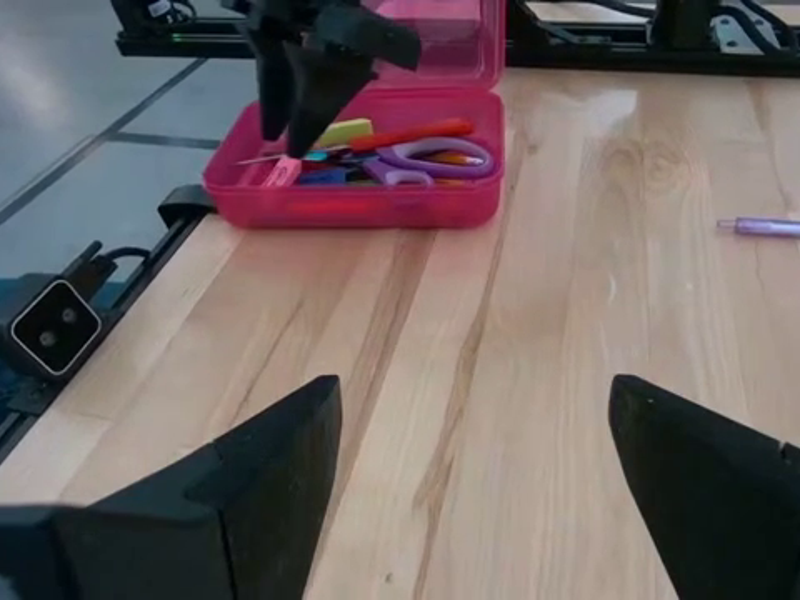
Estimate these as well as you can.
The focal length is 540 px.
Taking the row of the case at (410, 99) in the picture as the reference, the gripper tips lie below it.
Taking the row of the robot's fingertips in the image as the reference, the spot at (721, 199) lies above it.
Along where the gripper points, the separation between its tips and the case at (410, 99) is 15.4 in.
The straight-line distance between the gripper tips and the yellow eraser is 14.6 in.
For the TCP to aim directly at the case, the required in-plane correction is 0.8 in left and 2.2 in up.
